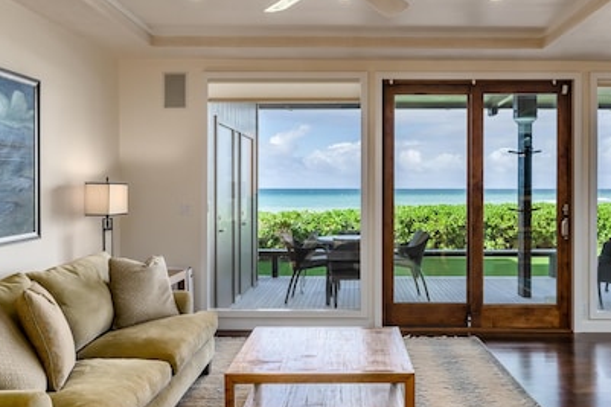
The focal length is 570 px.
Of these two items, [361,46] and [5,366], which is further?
[361,46]

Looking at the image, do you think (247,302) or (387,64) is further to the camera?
(247,302)

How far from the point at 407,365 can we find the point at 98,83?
3.48 m

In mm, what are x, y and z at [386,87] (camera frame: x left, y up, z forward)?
(-756, 1079, 5233)

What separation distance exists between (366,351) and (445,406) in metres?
0.68

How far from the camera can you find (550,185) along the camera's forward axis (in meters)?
5.19

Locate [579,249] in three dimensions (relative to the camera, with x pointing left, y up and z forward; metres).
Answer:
(-2.53, -0.42, 5.11)

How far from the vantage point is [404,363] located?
2935mm

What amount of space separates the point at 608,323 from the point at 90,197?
461 cm

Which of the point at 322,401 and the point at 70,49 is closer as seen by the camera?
the point at 322,401

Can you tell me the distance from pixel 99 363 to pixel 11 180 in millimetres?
1352

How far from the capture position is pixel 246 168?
265 inches

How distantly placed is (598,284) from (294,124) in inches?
158

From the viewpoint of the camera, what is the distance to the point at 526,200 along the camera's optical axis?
5.21 metres

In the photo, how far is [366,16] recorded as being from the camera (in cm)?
423

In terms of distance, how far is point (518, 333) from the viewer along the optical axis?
17.0 ft

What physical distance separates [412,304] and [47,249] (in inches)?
122

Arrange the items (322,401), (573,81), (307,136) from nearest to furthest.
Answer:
(322,401)
(573,81)
(307,136)

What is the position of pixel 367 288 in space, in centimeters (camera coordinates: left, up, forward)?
(-58, -79, 525)

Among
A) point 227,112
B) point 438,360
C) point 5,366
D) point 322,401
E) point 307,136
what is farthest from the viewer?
point 307,136

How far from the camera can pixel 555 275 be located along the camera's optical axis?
5235mm

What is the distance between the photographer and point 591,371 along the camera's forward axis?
13.3 ft

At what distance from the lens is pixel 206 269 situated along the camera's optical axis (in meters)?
5.28
